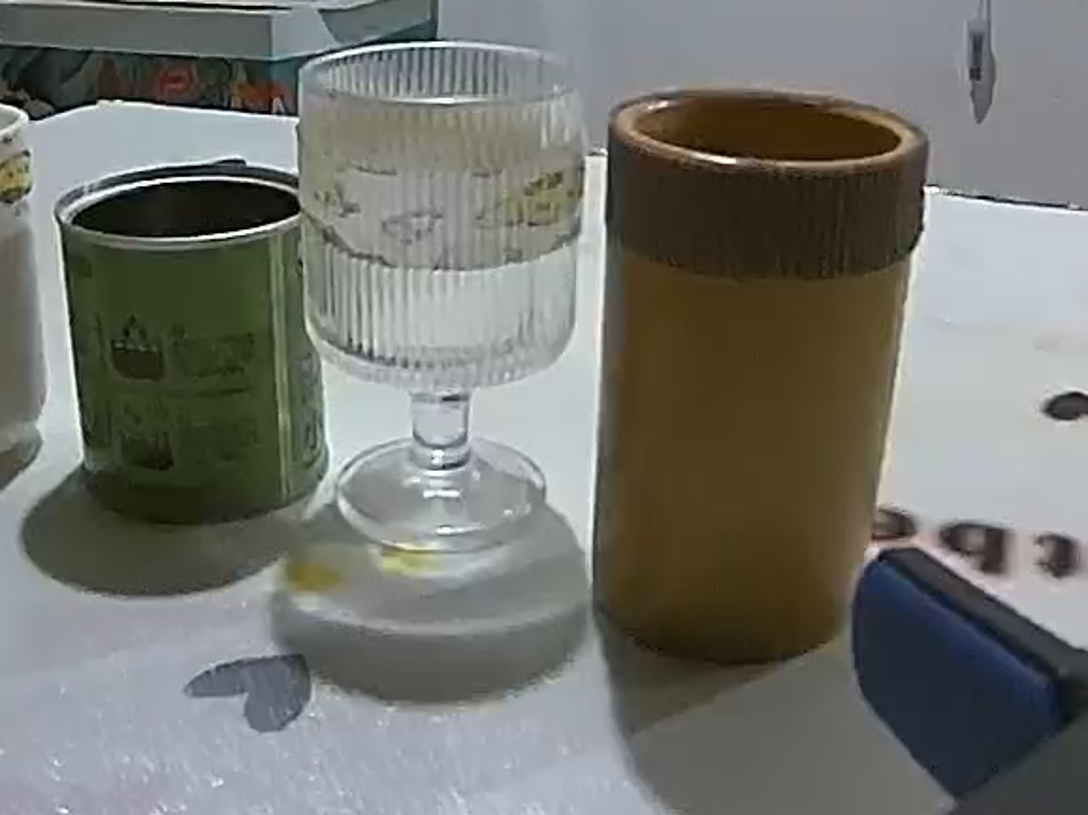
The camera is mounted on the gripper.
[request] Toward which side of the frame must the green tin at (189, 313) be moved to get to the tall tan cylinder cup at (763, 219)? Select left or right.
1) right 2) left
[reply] 1)
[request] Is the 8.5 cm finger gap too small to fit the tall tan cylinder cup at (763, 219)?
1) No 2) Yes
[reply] 1)
